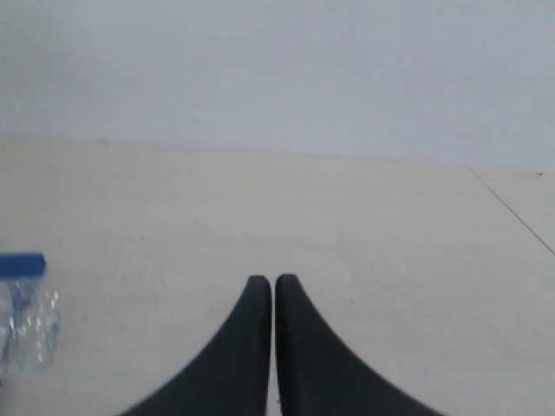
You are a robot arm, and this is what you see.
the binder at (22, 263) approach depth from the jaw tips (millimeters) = 262
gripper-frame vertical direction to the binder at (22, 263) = down
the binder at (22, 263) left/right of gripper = left
